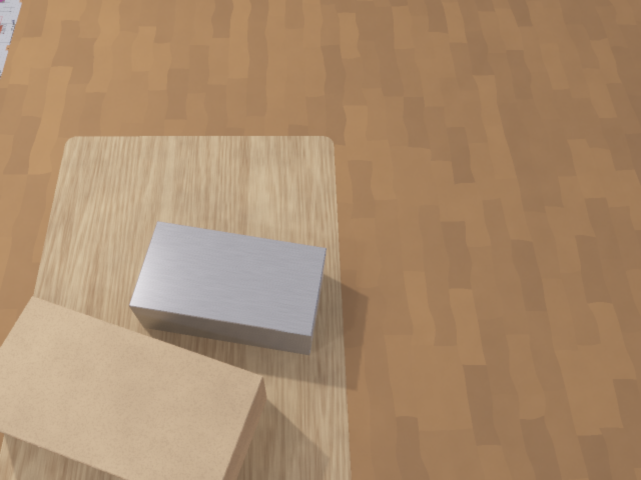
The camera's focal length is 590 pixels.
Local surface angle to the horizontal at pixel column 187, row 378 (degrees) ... 0
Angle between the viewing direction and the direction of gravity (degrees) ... 28
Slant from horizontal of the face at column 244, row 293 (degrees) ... 0
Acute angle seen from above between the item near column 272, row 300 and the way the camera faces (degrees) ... 85
